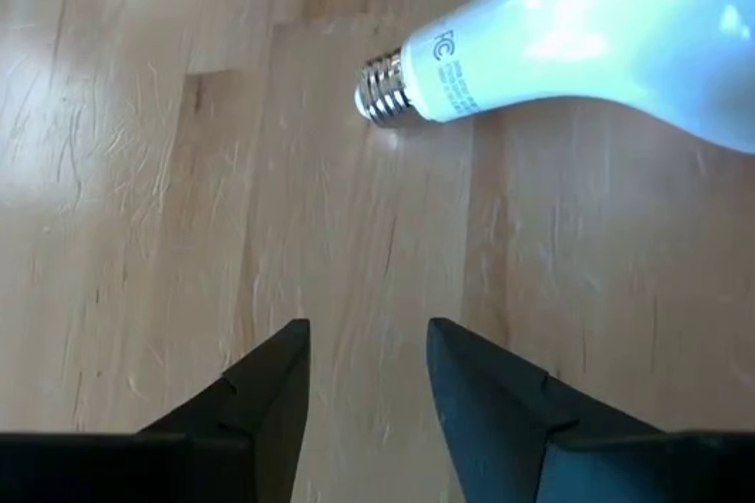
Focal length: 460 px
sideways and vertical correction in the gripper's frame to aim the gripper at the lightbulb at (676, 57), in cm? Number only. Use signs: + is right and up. 6.6, 6.3
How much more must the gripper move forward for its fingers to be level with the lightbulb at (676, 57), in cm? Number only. 1.4
